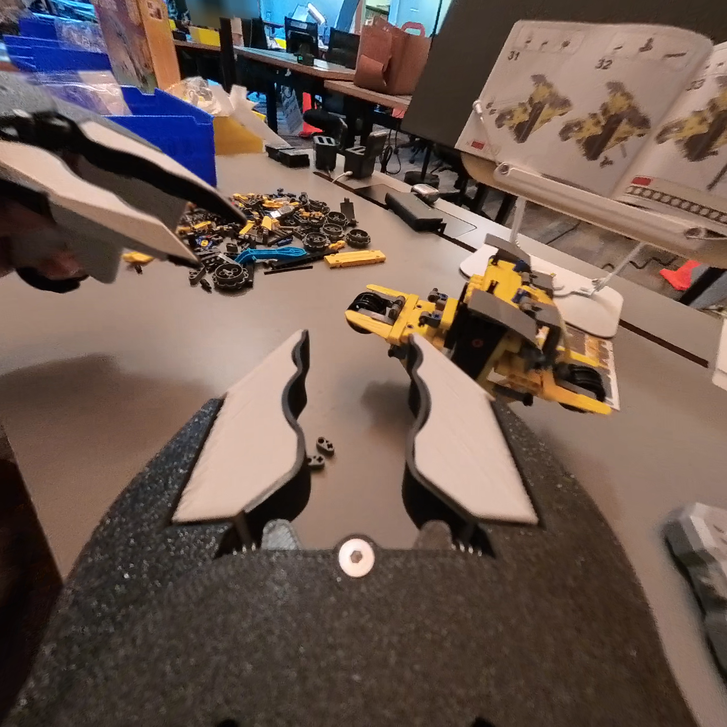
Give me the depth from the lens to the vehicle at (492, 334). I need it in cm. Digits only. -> 20.3
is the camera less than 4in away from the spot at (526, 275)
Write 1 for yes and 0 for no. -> 0
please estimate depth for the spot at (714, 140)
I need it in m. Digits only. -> 0.264
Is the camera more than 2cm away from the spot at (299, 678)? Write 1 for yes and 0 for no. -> 1
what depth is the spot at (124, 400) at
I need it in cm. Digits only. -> 23.8
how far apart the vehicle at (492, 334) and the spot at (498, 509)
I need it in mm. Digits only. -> 159
